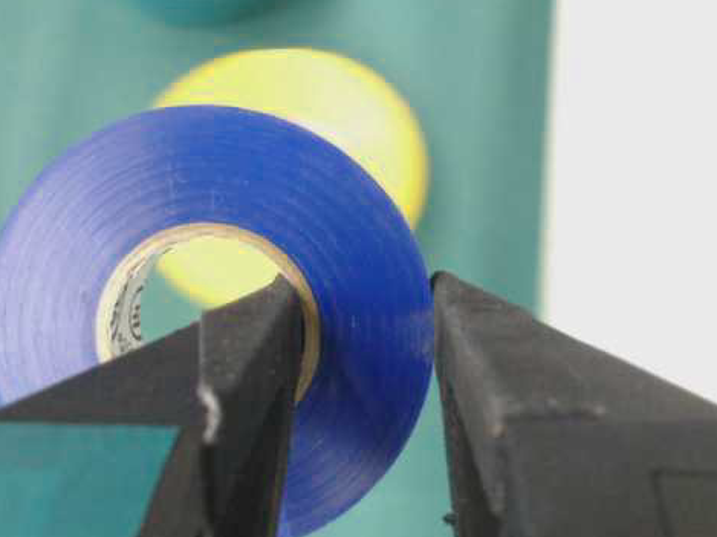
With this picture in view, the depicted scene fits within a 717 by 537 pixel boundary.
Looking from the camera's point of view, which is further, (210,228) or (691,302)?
(691,302)

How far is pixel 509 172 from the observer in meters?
0.296

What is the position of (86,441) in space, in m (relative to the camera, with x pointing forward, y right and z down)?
(0.086, -0.023, 0.015)

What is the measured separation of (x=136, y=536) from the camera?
0.078 m

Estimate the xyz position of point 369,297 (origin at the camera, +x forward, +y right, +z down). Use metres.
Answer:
(0.151, 0.002, 0.004)

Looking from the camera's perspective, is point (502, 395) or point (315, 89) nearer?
point (502, 395)

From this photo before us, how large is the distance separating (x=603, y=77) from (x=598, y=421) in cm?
23.3

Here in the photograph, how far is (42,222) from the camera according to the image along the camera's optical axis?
151 millimetres

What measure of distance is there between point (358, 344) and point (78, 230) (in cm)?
4.6

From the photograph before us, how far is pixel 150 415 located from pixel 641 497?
44 mm

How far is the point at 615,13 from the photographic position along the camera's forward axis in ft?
1.016

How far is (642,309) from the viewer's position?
287 mm

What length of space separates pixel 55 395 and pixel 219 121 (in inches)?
2.67

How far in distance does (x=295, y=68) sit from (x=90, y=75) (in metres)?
0.063

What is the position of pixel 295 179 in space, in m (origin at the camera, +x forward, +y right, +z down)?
(0.153, -0.010, -0.014)

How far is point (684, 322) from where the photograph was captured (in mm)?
287

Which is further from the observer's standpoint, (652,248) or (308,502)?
(652,248)

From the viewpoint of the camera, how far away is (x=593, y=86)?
0.997 feet

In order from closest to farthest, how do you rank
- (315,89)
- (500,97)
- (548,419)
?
(548,419)
(315,89)
(500,97)

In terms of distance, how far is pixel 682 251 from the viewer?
29.2 centimetres

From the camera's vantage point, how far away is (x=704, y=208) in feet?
0.971

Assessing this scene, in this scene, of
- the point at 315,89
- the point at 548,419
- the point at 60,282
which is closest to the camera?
the point at 548,419
